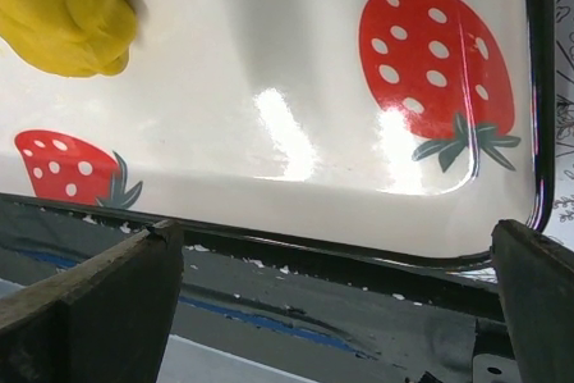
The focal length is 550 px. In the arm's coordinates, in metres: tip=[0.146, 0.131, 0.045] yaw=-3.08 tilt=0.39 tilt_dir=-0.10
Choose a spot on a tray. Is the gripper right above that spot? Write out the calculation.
Tray: pixel (313, 112)
Where the gripper would land: (386, 128)
Offset right in the picture ~ -0.025 m
Offset up in the picture ~ -0.001 m
Picture right, in the arm's axes = (cos(yaw), sin(yaw)) = (cos(-3.08), sin(-3.08)) = (-0.998, -0.062)
Picture up, in the arm's axes = (-sin(yaw), cos(yaw)) = (0.062, -0.998)
Move = offset right * picture right + offset up * picture up = -0.025 * (-0.998, -0.062) + (-0.001) * (0.062, -0.998) = (0.025, 0.003) m
Goal = tip + move = (0.146, 0.131) + (0.025, 0.003) = (0.171, 0.134) m
Length of the move = sqrt(0.025**2 + 0.003**2) = 0.025 m
Lined up (within 0.02 m)? 0.025 >= 0.02, so no
